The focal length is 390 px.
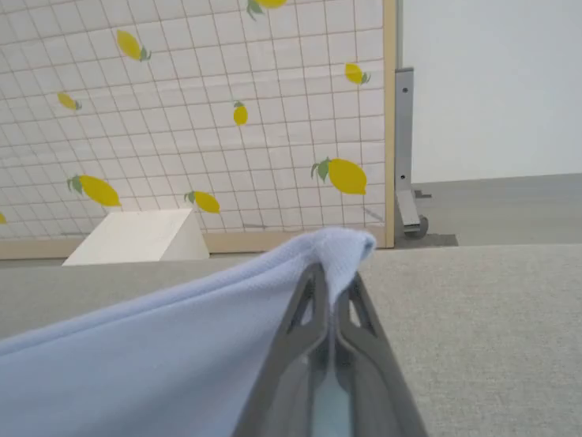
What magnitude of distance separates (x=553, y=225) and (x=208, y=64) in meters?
0.886

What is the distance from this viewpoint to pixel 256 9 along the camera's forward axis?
27.58 inches

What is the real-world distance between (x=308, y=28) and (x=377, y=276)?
53.0 cm

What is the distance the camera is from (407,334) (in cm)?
28.0

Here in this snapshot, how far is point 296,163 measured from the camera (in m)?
0.847

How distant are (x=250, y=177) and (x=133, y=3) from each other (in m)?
0.386

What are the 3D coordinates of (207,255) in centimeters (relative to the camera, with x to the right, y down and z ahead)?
(-21.4, 9.8, 102.3)

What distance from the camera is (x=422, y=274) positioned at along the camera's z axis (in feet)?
1.117

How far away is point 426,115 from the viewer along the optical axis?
0.909 meters

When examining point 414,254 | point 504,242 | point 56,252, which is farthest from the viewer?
point 56,252

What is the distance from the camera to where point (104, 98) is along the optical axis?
834 mm

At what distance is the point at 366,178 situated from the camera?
84.0cm

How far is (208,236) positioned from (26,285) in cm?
59.0

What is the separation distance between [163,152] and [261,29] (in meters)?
0.345

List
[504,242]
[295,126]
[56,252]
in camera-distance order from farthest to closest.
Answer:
[56,252] → [504,242] → [295,126]

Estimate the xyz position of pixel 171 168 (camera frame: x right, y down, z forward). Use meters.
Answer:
(-0.267, -0.111, 0.907)

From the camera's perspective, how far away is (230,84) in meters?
0.778

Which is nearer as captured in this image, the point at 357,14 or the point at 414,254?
the point at 414,254

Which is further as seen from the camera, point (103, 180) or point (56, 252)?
point (56, 252)

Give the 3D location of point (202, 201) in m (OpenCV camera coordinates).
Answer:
(-0.207, -0.040, 0.942)

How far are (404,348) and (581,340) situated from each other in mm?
123

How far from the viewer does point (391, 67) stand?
71.6 centimetres
